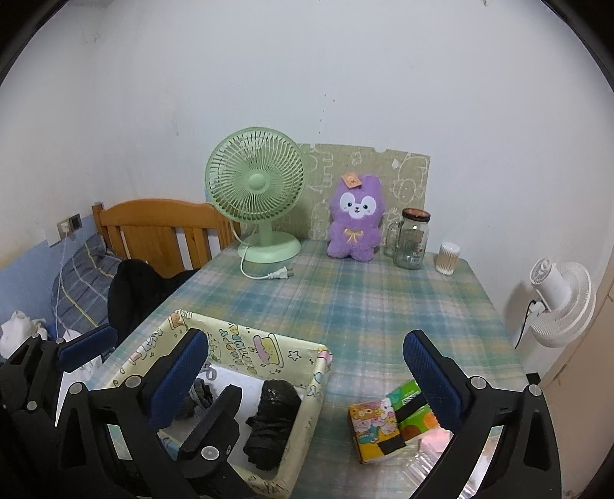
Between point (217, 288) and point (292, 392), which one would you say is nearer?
point (292, 392)

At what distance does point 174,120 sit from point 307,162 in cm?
50.6

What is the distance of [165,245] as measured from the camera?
0.845 m

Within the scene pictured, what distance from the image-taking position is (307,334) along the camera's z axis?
1.221 feet

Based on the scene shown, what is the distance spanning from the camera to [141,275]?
72.9 centimetres

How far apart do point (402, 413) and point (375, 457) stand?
2.52 inches

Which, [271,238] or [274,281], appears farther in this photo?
[271,238]

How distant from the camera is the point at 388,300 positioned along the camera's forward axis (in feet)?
1.465

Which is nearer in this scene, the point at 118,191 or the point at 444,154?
the point at 444,154

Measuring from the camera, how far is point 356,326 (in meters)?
0.387

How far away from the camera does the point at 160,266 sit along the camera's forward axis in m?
0.911

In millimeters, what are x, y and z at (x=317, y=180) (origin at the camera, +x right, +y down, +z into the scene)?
(35, -232, 627)

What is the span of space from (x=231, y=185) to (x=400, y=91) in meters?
0.486

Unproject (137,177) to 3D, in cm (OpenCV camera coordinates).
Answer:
(-69.6, -35.9, 75.2)

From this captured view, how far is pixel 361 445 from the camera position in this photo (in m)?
0.189

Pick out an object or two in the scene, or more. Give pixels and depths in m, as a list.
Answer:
- table (384, 307): 0.426 m

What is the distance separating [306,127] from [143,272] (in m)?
0.750

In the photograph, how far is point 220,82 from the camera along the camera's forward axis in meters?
0.528
